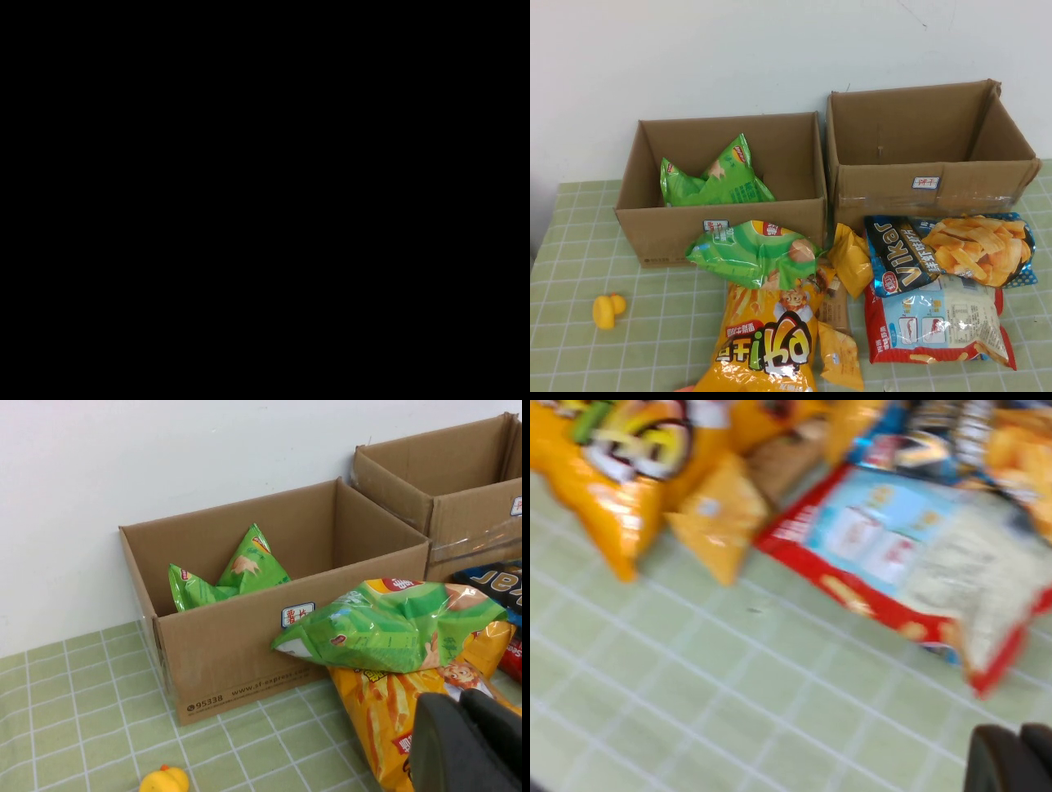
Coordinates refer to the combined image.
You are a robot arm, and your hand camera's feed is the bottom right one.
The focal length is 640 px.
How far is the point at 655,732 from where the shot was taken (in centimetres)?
42.2

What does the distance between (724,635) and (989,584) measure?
184 mm

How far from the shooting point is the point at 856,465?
47.8 cm

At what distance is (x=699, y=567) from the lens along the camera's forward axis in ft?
1.61

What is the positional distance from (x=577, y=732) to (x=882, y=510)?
0.26m

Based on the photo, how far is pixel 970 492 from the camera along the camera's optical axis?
457 mm

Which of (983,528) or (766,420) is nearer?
(983,528)

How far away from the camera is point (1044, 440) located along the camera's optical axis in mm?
443

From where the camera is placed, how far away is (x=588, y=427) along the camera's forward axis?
1.516 ft

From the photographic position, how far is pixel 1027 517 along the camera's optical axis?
1.447 feet

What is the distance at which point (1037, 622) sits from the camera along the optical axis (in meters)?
0.50

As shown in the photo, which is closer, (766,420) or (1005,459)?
(1005,459)

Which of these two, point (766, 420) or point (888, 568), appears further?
point (766, 420)

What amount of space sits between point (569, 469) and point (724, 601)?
0.15 meters

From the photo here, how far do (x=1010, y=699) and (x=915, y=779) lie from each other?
0.308ft

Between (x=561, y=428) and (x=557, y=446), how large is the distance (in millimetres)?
13

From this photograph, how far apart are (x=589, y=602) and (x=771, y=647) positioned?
0.451ft

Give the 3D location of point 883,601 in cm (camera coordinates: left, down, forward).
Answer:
(-6.2, 0.4, 43.7)

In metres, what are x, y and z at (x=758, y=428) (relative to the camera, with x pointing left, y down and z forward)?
(0.026, -0.132, 0.509)

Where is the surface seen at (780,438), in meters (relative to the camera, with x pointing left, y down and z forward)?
(0.009, -0.131, 0.535)

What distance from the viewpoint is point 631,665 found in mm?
444
